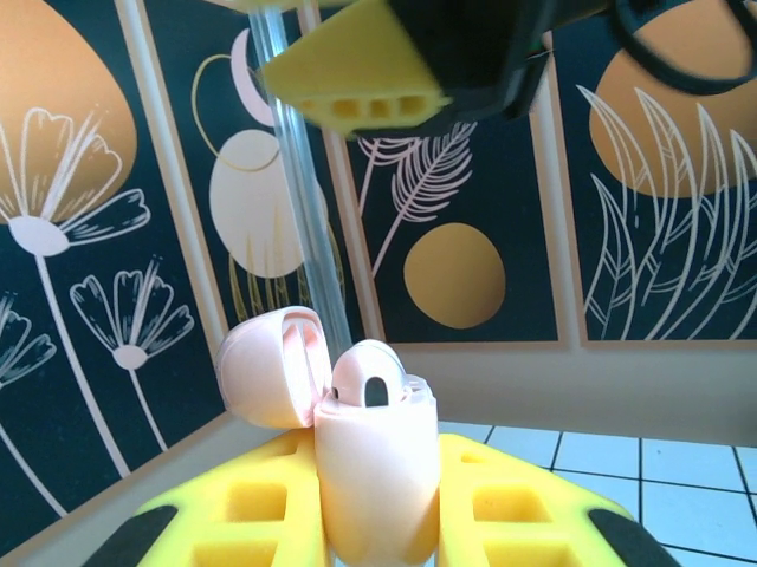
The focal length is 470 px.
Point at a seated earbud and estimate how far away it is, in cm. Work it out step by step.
Pixel: (369, 372)
Edges: (332, 373), (405, 373)
Span in pixels = 405 - 332 = 73 px
Actual span: about 1.2 cm
Depth = focal length * actual span / span in pixels = 470 * 1.2 / 73 = 7.7 cm
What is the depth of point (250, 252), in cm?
76.3
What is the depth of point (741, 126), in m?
0.55
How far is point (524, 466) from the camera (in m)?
0.08
